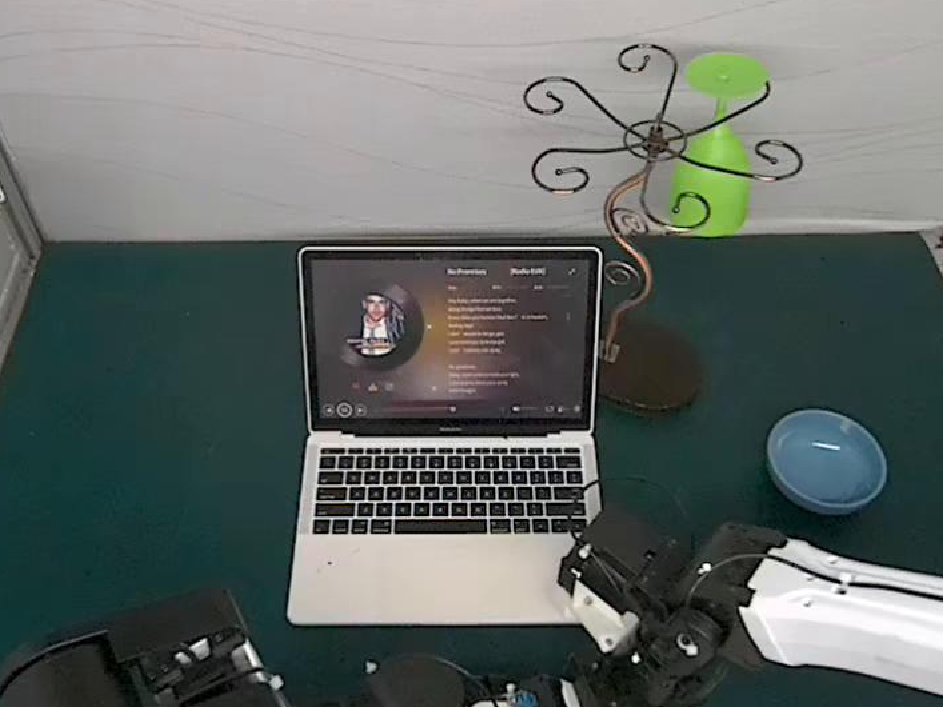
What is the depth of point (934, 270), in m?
1.226
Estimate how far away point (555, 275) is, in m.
0.985
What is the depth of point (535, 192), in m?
0.832
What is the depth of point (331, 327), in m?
1.007
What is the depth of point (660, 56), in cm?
94.0
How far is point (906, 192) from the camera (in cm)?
123.0
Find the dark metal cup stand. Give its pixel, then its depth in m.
(655, 368), 1.099 m
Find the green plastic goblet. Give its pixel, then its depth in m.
(711, 172), 0.857 m
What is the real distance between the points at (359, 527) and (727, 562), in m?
0.438
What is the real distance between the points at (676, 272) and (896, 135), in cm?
39.0
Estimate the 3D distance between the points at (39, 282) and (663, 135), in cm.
78.2
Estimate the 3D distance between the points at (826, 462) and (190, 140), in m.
0.801
